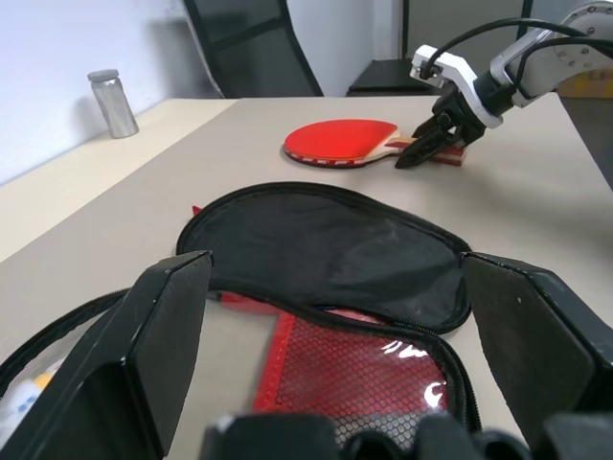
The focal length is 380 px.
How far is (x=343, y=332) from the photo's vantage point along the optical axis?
0.255 meters

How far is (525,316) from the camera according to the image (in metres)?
0.074

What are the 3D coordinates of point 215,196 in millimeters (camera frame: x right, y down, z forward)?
(-120, -42, 466)

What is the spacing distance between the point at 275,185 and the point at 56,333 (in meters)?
0.264

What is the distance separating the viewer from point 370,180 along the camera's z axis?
0.456 m

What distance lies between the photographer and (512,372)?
3.07 inches

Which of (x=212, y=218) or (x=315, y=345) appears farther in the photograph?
(x=212, y=218)

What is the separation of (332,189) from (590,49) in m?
0.258

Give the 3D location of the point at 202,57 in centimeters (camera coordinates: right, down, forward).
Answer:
(-26.2, -41.4, 89.2)

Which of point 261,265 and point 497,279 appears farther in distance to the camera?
point 261,265

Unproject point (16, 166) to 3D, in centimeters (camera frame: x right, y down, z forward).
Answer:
(-49.5, -10.7, 61.8)

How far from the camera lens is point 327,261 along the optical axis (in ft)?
1.065

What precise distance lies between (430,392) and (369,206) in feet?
0.686

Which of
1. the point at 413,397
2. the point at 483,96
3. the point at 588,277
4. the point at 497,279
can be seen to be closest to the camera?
the point at 497,279

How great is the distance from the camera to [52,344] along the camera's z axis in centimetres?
26.7

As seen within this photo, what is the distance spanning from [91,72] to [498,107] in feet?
2.467

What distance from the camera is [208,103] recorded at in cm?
84.5

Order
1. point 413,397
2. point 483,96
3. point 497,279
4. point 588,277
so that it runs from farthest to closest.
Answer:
1. point 483,96
2. point 588,277
3. point 413,397
4. point 497,279

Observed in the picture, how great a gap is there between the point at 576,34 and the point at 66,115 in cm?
78.3

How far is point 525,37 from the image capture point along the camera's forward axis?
0.361m

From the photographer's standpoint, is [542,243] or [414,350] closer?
[414,350]

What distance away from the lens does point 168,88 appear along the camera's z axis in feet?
3.171

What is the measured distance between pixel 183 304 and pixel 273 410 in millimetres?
152
